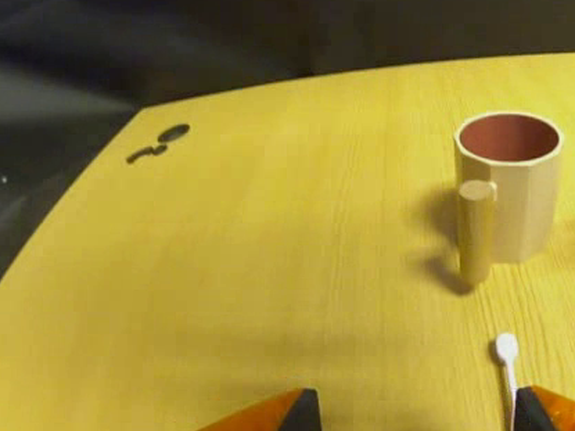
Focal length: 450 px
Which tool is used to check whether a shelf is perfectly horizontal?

A spirit level

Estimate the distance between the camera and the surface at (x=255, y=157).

52.9 cm

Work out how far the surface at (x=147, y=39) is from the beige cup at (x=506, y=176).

61.3 cm

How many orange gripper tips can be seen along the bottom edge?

Two

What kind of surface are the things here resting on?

A yellowish wooden tabletop

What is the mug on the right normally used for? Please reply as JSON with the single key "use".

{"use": "holding drinks such as coffee or tea"}

